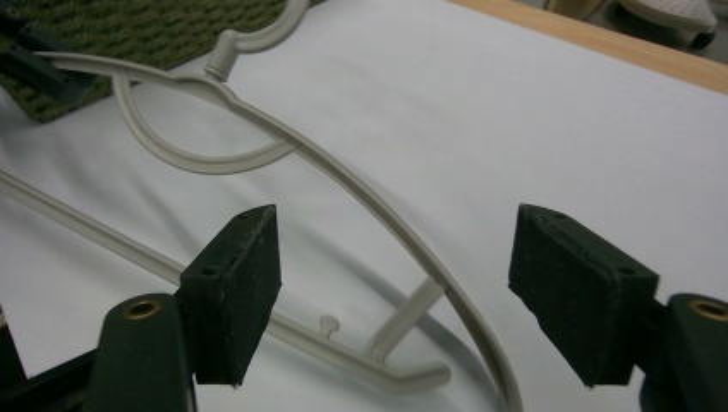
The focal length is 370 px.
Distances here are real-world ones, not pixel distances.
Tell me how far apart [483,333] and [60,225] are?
0.928 feet

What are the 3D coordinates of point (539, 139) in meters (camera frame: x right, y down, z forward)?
(0.136, -0.051, 0.287)

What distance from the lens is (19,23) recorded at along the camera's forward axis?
217mm

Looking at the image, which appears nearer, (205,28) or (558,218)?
(558,218)

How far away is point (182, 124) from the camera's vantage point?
32.0 cm

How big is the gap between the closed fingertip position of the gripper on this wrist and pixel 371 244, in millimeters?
123

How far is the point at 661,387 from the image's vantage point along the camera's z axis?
6.4cm

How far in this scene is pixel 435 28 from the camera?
405 millimetres

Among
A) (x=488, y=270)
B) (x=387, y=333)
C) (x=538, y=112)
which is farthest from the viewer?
(x=538, y=112)

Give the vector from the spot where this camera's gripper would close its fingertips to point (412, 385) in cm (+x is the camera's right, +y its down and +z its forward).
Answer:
(1.5, 8.1, 6.9)

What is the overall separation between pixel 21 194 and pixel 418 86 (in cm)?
32.5

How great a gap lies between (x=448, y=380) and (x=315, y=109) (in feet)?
0.78

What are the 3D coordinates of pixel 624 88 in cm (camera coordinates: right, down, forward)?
(22.7, -10.2, 32.2)

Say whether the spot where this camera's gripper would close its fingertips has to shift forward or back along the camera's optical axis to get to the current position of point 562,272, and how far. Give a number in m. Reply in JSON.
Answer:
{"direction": "back", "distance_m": 0.032}

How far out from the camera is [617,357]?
0.232ft

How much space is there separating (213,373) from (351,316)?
13.9 cm

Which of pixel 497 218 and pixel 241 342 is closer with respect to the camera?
pixel 241 342

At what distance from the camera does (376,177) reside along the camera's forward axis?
0.886 ft

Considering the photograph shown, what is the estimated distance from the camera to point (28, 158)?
0.30m

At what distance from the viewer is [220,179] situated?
0.28 meters

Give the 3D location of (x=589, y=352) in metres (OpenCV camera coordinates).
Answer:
(0.045, 0.029, 0.074)

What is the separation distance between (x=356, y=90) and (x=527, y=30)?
20.8 centimetres

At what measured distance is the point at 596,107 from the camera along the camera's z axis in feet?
1.01

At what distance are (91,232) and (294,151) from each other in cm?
14.8

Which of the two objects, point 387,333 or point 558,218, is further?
point 387,333

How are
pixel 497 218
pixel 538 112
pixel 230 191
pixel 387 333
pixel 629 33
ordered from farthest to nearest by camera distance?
pixel 629 33 → pixel 538 112 → pixel 230 191 → pixel 497 218 → pixel 387 333

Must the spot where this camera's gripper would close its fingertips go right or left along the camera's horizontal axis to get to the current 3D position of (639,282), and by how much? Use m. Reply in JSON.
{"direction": "right", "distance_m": 0.041}
